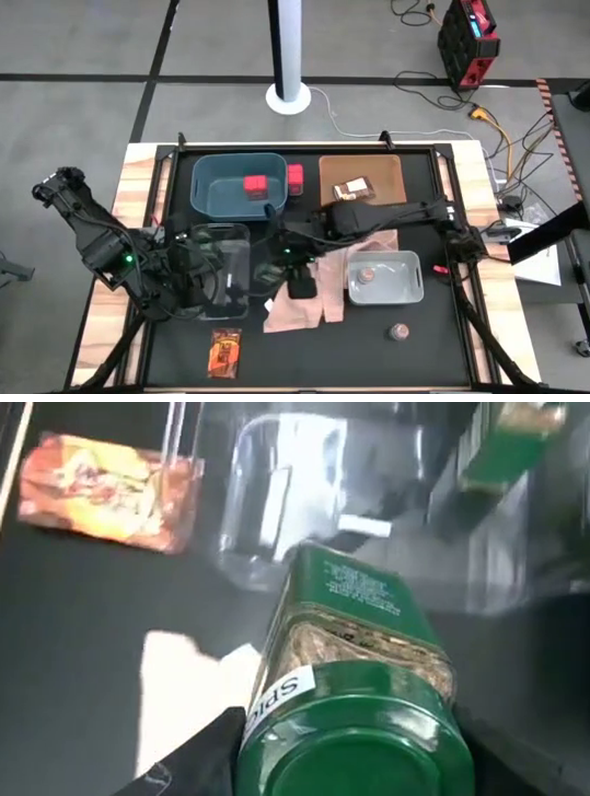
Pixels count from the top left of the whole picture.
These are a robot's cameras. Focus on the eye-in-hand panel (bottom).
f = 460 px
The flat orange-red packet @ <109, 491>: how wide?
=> 2.9 inches
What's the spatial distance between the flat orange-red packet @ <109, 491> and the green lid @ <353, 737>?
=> 13.2 inches
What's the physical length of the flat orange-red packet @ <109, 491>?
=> 5.0 inches
